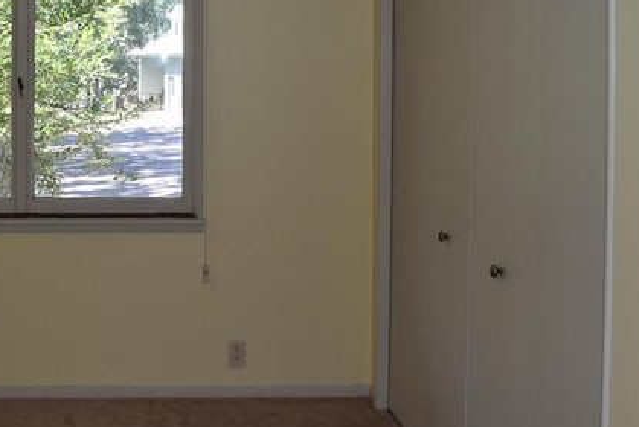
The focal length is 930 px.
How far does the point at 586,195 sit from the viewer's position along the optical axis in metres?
2.04

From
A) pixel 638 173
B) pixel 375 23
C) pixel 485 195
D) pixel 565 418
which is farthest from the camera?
pixel 375 23

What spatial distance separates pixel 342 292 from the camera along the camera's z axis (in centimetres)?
408

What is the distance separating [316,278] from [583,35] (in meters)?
2.22

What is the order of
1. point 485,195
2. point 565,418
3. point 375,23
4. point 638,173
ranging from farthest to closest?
point 375,23
point 485,195
point 565,418
point 638,173

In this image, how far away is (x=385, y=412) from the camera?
3.86 metres

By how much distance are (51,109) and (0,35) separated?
0.37m

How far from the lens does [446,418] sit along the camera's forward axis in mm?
3046

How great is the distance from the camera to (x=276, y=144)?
4034 mm

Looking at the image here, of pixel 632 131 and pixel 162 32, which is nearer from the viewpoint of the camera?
pixel 632 131

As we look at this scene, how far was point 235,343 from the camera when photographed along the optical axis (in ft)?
13.4

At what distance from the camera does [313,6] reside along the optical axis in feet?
13.1

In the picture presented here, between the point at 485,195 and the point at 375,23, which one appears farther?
the point at 375,23

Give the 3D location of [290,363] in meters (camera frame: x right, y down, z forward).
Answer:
(-0.13, 0.66, 4.09)

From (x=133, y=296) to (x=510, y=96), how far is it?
2.17 meters

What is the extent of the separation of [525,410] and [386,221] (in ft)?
5.09

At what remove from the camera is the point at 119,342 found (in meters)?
4.07

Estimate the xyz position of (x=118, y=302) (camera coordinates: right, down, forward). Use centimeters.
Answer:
(-87, 39, 406)

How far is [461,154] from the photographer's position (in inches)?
113

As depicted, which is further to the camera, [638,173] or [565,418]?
[565,418]

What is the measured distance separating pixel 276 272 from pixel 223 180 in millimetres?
461

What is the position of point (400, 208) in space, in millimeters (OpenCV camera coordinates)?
(321, -21, 3686)

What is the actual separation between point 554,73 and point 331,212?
1945 mm
